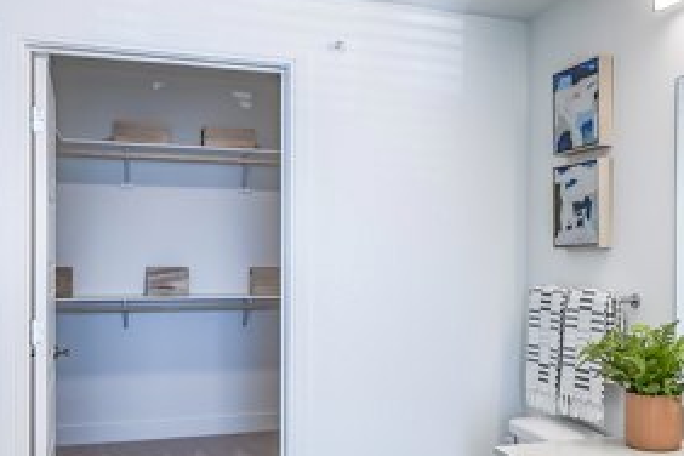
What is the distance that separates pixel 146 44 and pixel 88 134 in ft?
8.76

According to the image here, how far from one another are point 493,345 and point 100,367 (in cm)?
331

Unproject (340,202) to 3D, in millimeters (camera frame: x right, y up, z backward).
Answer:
(4, 93, -3023)

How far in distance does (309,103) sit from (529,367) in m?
1.28

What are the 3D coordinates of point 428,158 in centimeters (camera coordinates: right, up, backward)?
(34, 27, -313)

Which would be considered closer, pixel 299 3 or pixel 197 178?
pixel 299 3

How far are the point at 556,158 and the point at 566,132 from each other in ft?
0.52

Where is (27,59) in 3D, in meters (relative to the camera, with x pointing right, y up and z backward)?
(-1.01, 0.55, -2.80)

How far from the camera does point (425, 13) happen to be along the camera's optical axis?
3.15 meters

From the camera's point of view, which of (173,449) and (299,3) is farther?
(173,449)

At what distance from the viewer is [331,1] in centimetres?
303

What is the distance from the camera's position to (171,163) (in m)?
5.62

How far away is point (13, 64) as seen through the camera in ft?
9.08

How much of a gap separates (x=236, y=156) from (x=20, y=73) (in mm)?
2709

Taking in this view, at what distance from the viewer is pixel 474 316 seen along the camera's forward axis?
3.18 m

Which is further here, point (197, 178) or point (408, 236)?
point (197, 178)

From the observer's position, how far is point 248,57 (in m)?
2.96

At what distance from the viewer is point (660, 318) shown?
237 cm

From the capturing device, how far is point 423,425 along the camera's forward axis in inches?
122

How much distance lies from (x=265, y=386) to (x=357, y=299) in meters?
3.07

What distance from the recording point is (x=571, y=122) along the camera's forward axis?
2.83 m
